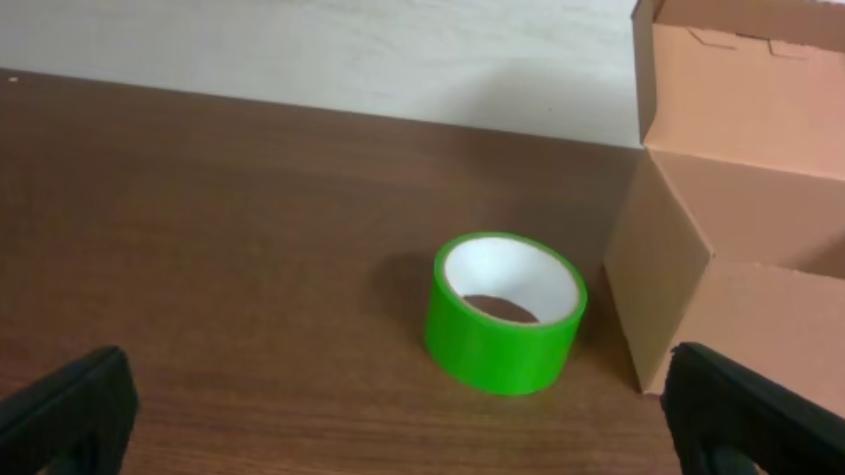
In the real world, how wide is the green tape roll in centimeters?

Roughly 8.1 centimetres.

